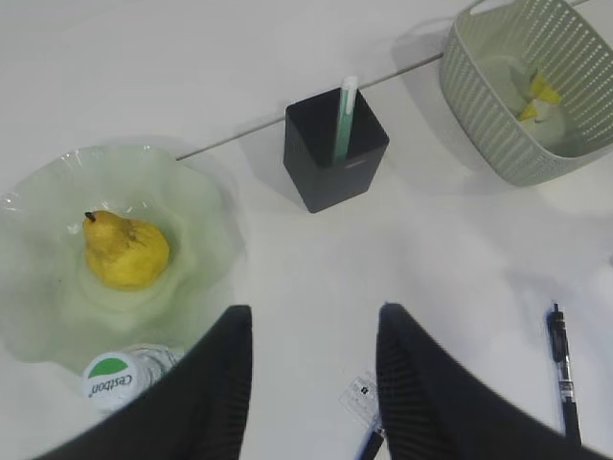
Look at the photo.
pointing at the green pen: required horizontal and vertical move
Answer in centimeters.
4 cm to the right and 3 cm up, then it's aligned.
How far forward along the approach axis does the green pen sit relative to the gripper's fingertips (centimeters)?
About 36 cm.
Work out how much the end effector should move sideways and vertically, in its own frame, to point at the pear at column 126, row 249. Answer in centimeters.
The alignment correction needed for the pear at column 126, row 249 in gripper coordinates is 16 cm to the left and 10 cm down.
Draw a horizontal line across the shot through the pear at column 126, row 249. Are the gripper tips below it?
Yes.
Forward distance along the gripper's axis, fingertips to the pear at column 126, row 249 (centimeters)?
It's 27 cm.
